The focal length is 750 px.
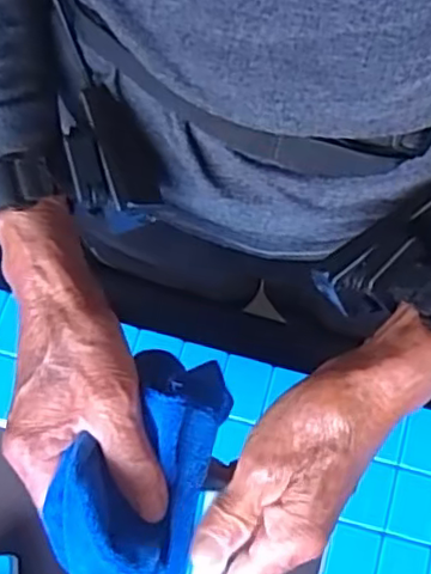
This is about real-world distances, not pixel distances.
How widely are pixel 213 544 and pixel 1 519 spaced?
26.0cm

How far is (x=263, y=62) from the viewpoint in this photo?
1.081 ft

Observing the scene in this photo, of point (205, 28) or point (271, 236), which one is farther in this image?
point (271, 236)

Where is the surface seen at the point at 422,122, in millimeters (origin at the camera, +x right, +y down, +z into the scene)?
(98, -77, 364)

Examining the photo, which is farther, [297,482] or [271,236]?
[271,236]

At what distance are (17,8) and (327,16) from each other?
0.174m

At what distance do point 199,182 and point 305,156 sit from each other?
58 millimetres

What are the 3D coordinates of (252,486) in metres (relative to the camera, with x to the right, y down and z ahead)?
(0.018, 0.096, 0.351)

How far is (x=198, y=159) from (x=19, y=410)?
159 mm

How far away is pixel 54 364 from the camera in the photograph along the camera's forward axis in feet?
1.208

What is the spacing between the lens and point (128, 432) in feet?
1.194

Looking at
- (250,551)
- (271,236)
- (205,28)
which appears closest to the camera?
(205,28)

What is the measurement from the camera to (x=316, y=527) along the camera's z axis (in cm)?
34.7

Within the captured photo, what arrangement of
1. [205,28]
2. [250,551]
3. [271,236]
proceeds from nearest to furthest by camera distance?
1. [205,28]
2. [250,551]
3. [271,236]

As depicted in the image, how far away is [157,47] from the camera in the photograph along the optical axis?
0.348 meters

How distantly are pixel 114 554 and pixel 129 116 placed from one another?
22.7 cm

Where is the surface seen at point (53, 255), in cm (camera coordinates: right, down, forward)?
(-8.1, -1.5, 37.8)

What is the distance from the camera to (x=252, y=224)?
43.6cm

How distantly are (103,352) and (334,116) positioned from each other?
156 millimetres

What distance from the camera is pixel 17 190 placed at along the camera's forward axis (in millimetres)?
378

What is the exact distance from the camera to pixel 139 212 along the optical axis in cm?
39.8

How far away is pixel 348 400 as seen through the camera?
13.45 inches
